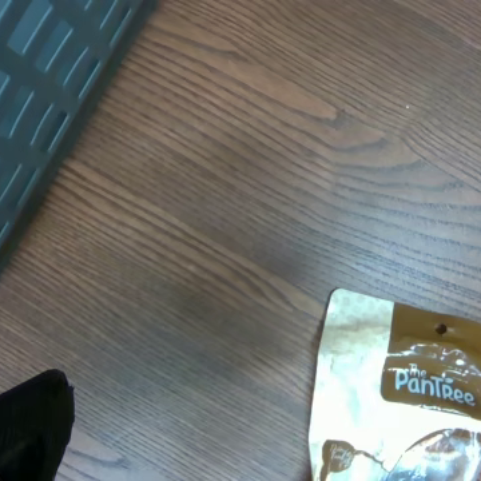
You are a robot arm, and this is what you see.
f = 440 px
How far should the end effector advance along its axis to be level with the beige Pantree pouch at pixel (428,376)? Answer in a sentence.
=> Moving straight along its axis, the tool tip reaches the level of the beige Pantree pouch at pixel (428,376) after 5.7 inches.
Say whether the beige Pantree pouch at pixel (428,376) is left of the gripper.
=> No.
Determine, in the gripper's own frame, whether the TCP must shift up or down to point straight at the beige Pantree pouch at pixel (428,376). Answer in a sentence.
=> For pointing at the beige Pantree pouch at pixel (428,376), the required vertical shift in the gripper's frame is down.
